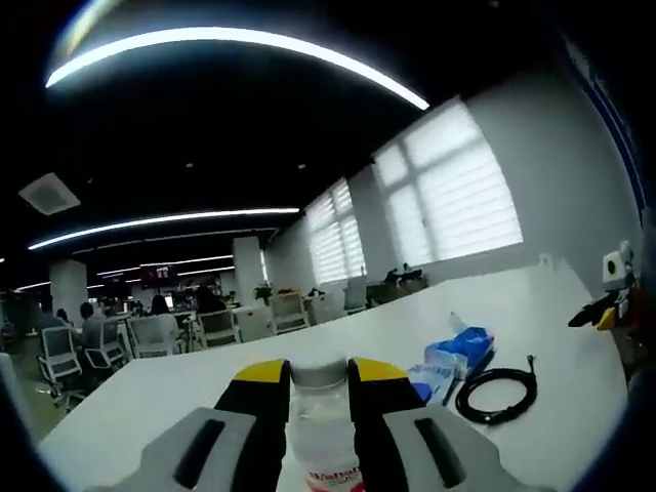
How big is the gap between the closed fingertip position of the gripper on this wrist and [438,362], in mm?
333

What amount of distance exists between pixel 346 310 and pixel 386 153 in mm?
2235

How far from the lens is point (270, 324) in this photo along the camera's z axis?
9.175 ft

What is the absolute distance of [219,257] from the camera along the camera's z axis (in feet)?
15.31

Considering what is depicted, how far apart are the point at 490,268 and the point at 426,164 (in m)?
1.40

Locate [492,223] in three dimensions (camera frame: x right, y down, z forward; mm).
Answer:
(1672, -351, 1665)

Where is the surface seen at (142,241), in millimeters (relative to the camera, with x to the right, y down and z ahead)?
(-3960, -389, 3497)

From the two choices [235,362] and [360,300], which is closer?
[235,362]

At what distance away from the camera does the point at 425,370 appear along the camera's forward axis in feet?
1.10

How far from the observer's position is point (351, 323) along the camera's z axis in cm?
97.9

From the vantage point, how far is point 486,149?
155.0 cm

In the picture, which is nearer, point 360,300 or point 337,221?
point 360,300

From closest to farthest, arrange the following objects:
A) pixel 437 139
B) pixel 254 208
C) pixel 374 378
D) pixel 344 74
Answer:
pixel 374 378 → pixel 344 74 → pixel 437 139 → pixel 254 208

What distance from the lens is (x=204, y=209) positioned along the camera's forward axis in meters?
3.70

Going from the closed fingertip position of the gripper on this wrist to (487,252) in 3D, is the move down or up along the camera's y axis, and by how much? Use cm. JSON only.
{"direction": "up", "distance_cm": 11.7}

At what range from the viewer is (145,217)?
299.3 centimetres

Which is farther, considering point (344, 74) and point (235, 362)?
point (344, 74)

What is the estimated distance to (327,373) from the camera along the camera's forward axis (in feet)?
0.34

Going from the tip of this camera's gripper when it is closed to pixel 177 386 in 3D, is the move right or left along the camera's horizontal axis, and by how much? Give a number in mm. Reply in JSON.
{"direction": "left", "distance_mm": 391}

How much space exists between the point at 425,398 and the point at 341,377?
256mm

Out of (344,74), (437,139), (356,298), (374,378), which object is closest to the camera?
(374,378)

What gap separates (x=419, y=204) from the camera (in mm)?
2410

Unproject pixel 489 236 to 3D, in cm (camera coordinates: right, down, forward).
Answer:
(165.1, -23.0, 170.6)

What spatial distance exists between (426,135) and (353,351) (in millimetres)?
2631

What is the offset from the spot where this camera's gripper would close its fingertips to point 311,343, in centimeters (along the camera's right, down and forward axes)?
(-4.7, 25.9, 62.8)

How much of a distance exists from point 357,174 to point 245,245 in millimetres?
3101

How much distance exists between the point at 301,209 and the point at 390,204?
94.73 inches
